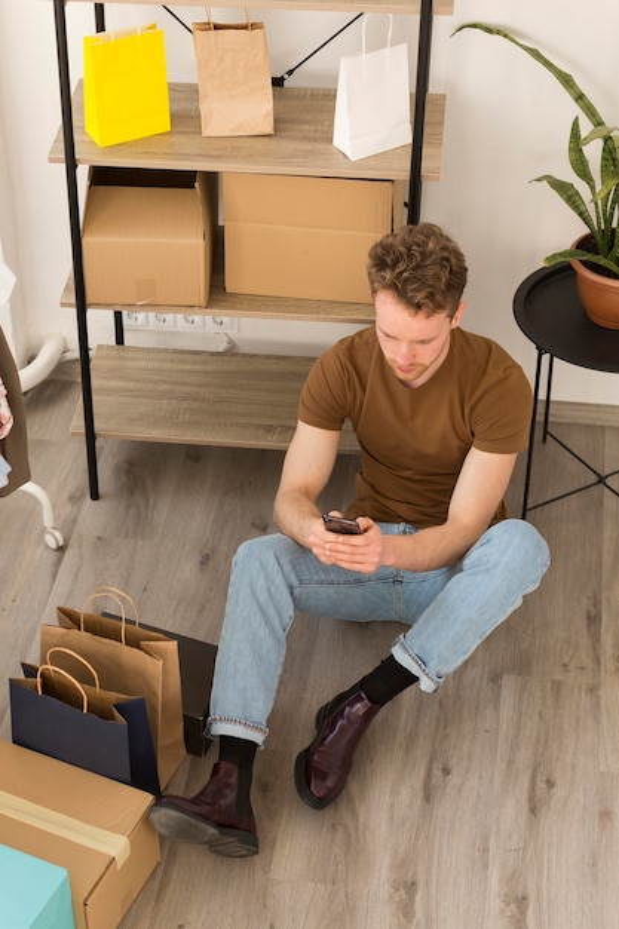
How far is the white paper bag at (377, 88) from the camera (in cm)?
259.8
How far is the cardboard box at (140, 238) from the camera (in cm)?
282.2
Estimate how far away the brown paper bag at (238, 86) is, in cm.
261.3
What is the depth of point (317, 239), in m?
2.78
